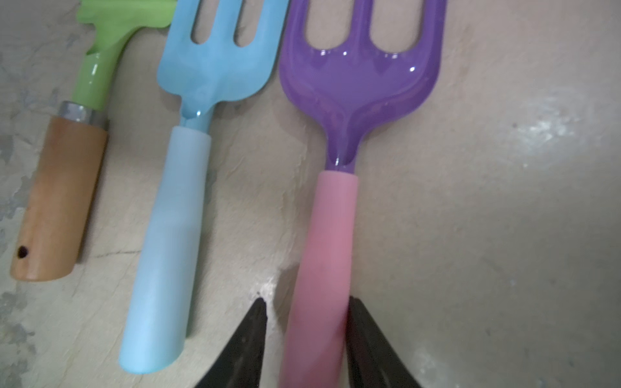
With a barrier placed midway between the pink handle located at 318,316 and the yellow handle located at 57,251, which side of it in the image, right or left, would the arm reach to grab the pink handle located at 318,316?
Right.
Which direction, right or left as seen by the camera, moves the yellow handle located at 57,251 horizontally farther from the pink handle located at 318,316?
Left.
